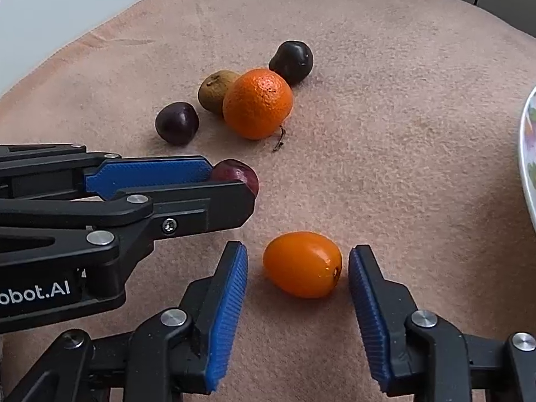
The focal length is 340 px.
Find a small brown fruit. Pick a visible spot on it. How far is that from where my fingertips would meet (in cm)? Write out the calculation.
Where the fingertips would meet: at (296, 261), depth ≈ 12.9 cm
Small brown fruit: at (213, 89), depth ≈ 18.8 cm
Ahead = object depth - fingertip depth = 18.8 - 12.9 = 5.9 cm
Right of the fingertips ≈ -4.7 cm
Down from the fingertips ≈ -8.0 cm
Total distance = sqrt(ahead^2 + right^2 + down^2) = sqrt(5.9^2 + (-4.7)^2 + (-8.0)^2) = 11.0 cm
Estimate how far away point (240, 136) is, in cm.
18.5
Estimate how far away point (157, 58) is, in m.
0.254
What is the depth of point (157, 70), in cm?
24.3
